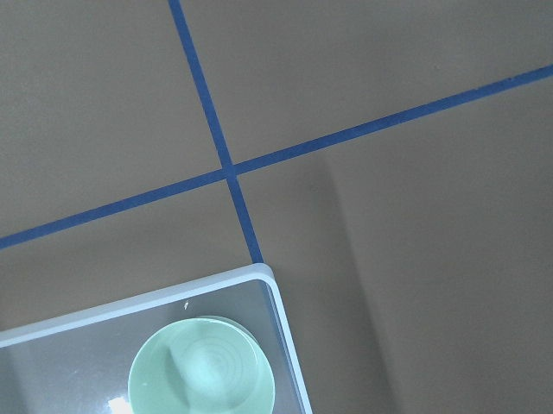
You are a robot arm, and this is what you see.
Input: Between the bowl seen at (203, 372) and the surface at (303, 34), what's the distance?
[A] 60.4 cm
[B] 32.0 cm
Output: B
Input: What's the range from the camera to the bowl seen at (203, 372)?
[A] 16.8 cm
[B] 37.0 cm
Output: B
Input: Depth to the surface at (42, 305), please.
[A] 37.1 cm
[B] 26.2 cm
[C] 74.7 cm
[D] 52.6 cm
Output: A
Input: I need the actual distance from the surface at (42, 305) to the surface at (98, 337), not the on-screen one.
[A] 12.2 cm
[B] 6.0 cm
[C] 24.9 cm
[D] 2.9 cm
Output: B
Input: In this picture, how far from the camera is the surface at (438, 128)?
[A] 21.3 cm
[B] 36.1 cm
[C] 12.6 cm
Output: B
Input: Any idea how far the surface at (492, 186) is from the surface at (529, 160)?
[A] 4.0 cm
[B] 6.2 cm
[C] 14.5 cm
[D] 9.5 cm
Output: A
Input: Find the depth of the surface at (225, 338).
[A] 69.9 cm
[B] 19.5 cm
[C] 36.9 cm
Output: C
